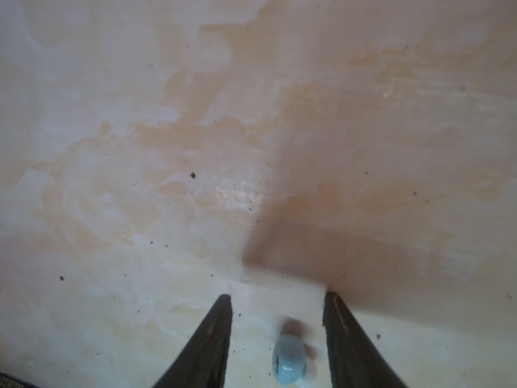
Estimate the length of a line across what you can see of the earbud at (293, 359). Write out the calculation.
True size ≈ 1.6 cm
Edges: (272, 359), (306, 359)
Apparent size = 306 − 272 = 34 px
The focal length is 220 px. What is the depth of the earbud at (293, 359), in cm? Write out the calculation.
Distance from the camera = focal length × true size ÷ apparent size = 220 × 1.6 ÷ 34 = 10.4 cm
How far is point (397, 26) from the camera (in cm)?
6.0
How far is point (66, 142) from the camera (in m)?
0.10
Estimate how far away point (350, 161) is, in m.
0.08
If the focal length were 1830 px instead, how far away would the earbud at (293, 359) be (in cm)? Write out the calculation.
Distance from the camera = focal length × true size ÷ apparent size = 1830 × 1.6 ÷ 34 = 86.1 cm
